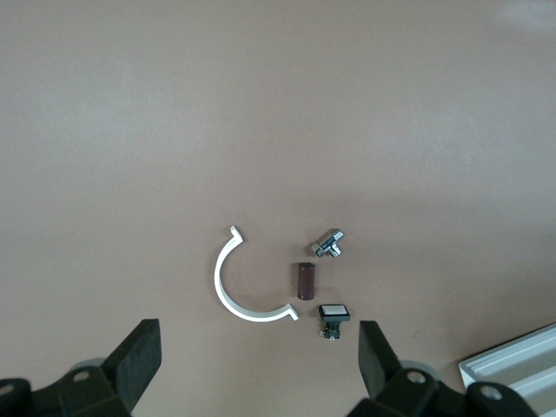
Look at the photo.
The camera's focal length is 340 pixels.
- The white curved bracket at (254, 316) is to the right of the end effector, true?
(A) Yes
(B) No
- (B)
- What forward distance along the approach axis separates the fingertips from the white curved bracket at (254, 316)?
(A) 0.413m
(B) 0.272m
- (A)
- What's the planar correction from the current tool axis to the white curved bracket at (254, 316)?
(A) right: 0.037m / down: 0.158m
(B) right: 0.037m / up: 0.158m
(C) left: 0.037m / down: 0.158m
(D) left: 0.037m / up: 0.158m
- (C)
